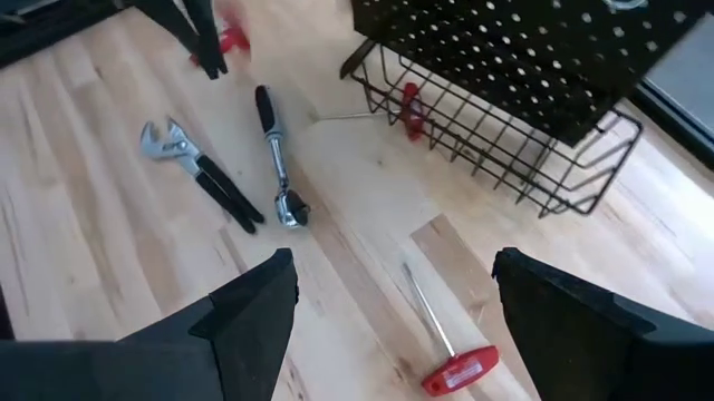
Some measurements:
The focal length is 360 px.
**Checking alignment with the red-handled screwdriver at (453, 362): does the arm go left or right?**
Right.

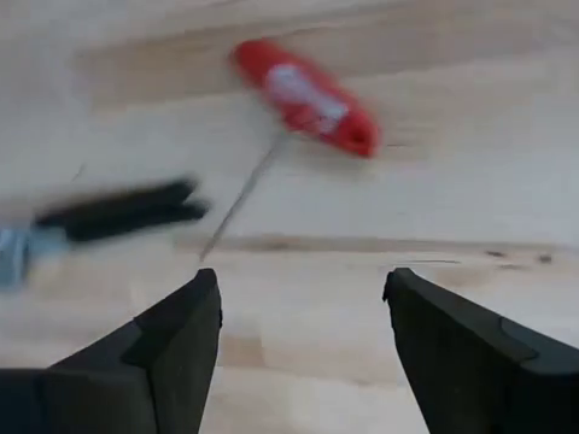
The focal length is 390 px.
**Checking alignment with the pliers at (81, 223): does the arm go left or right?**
Left.

